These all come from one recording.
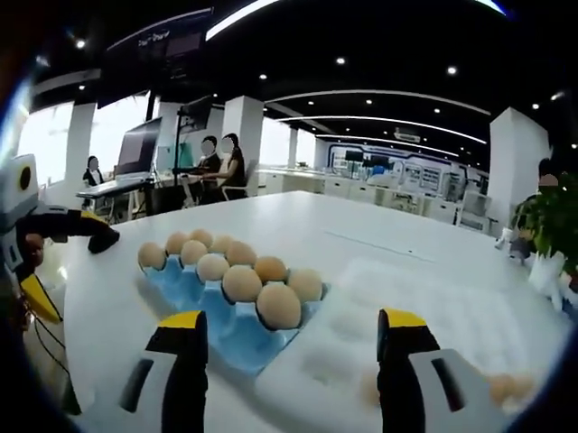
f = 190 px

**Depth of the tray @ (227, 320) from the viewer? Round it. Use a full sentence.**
The camera sees the tray @ (227, 320) at a depth of 15cm.

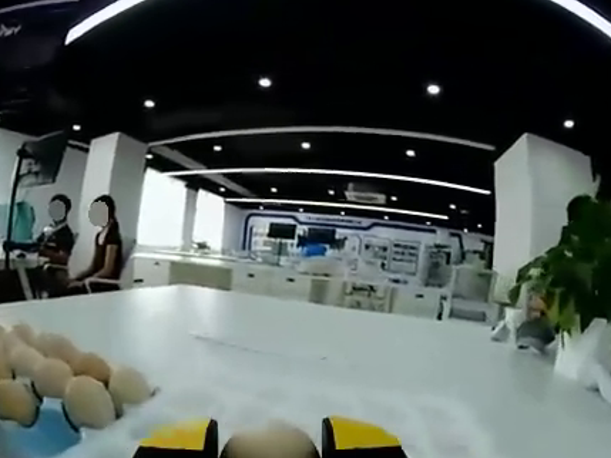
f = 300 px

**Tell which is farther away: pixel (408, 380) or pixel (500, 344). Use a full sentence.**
Depth comparison of pixel (408, 380) and pixel (500, 344): the farther is pixel (500, 344).

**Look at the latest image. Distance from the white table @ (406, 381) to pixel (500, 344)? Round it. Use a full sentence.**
The distance of pixel (500, 344) from the white table @ (406, 381) is about 47cm.

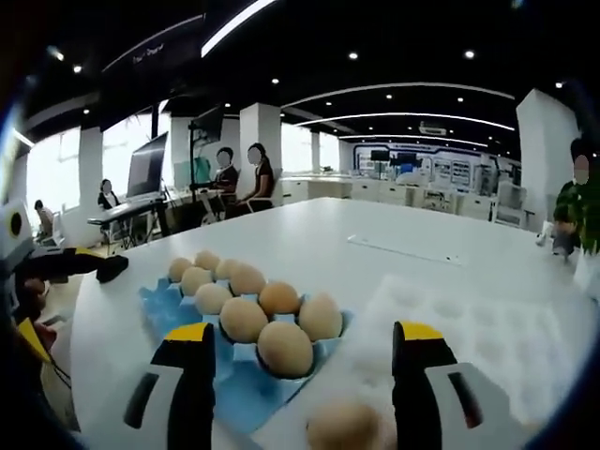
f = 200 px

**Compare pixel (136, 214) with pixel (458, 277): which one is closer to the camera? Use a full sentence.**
Comparing pixel (136, 214) with pixel (458, 277), the nearer to the camera is pixel (458, 277).

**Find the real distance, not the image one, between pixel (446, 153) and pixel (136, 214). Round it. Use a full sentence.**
From pixel (446, 153) to pixel (136, 214) it is 750cm.

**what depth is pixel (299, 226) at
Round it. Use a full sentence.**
Relative to the camera, pixel (299, 226) sits at a depth of 60cm.

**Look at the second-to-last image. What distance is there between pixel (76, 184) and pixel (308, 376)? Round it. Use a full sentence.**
distance from pixel (76, 184) to pixel (308, 376) is roughly 573cm

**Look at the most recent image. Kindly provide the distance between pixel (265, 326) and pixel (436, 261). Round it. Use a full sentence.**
The distance of pixel (265, 326) from pixel (436, 261) is about 36cm.

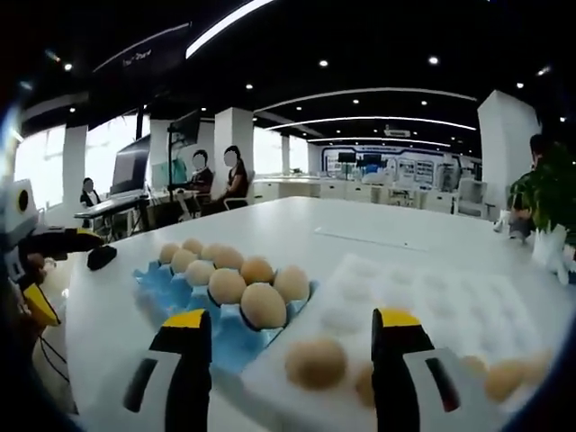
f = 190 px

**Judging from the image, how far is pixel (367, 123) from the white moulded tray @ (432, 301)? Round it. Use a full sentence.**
Going straight from pixel (367, 123) to the white moulded tray @ (432, 301) covers 653cm.

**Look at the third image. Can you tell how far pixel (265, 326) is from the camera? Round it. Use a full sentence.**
The z-distance from the camera to pixel (265, 326) is 14cm.

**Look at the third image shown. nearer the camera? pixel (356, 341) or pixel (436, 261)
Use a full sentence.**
Of pixel (356, 341) and pixel (436, 261), the shallower in depth is pixel (356, 341).

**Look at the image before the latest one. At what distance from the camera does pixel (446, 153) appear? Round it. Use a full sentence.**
Pixel (446, 153) appears at a camera distance of 500cm.

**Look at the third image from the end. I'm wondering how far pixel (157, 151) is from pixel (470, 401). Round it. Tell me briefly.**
Straight-line distance, pixel (470, 401) to pixel (157, 151): 617cm.

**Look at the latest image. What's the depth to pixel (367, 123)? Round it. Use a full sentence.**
The camera depth at pixel (367, 123) is 525cm.

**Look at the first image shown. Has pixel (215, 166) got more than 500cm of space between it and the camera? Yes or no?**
no

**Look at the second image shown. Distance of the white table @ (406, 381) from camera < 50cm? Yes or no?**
yes

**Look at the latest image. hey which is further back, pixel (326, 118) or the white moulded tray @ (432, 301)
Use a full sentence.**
Of pixel (326, 118) and the white moulded tray @ (432, 301), the camera is farther from pixel (326, 118).

